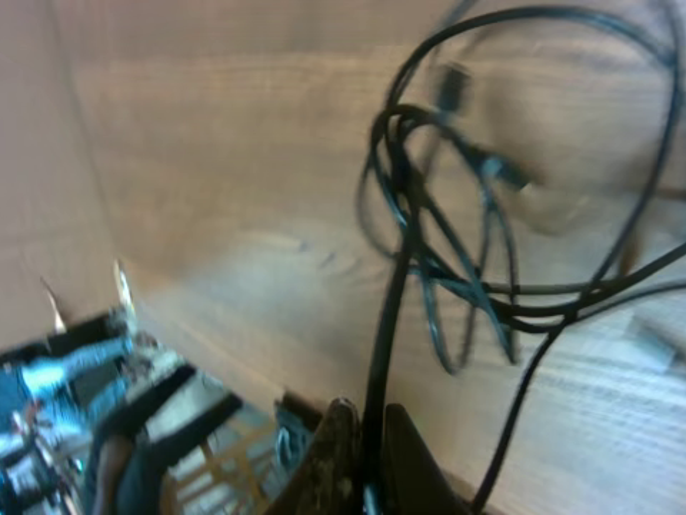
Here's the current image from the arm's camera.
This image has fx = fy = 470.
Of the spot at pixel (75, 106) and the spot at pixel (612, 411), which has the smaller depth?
Pretty sure it's the spot at pixel (612, 411).
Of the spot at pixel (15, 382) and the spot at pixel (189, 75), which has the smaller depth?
Pretty sure it's the spot at pixel (189, 75).
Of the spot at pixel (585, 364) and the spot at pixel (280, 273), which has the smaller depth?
Pretty sure it's the spot at pixel (585, 364).
